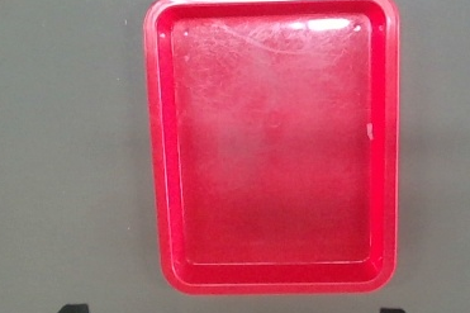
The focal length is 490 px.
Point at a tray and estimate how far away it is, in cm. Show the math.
Location: (276, 140)
Edges: (151, 143), (398, 139)
Size in the image = sqrt((398 - 151)^2 + (143 - 139)^2) = 247 px
True size ≈ 27.0 cm
Distance = focal length * true size / size in the image = 490 * 27.0 / 247 = 53.6 cm
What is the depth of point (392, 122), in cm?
53.0
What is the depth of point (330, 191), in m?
0.565
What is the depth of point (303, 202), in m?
0.568
